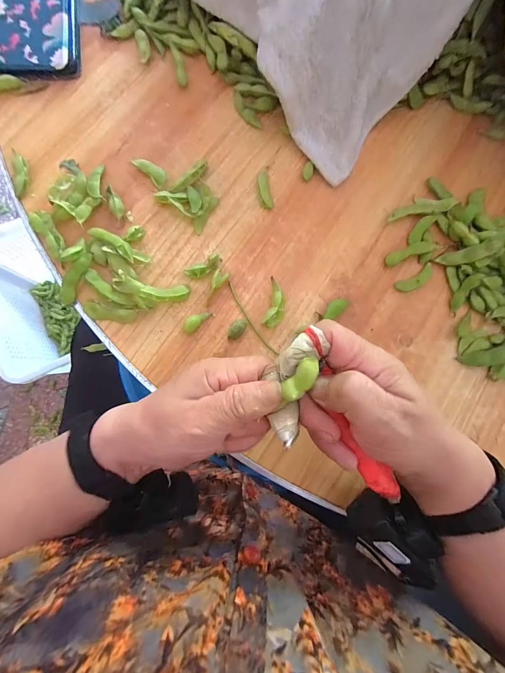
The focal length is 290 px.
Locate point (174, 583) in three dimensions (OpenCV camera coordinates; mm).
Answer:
(-50, 158, 187)

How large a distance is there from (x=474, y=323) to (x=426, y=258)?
0.262 feet

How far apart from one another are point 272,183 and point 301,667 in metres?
0.36

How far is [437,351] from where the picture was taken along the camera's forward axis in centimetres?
28.5

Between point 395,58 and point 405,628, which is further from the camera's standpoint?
point 395,58

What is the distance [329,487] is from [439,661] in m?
0.11

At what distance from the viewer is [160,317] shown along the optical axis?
267mm

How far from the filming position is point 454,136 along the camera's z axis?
1.062 ft

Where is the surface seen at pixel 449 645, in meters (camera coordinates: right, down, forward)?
(0.123, 0.193, 0.183)

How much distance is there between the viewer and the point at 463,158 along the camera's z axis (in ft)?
1.05

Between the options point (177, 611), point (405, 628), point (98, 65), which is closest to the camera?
point (177, 611)

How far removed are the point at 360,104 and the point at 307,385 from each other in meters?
0.29

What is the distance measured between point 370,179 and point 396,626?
377mm

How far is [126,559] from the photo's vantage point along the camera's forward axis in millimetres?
194

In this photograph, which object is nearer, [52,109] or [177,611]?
[177,611]

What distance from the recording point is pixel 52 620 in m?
0.15

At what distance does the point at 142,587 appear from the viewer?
0.18m

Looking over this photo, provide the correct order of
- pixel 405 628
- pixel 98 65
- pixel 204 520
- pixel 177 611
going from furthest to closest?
pixel 98 65, pixel 204 520, pixel 405 628, pixel 177 611

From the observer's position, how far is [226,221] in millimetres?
285

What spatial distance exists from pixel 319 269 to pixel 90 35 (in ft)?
1.11

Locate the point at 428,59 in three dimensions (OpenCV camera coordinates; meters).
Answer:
(0.166, -0.262, 0.277)

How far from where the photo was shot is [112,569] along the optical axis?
18.5 cm
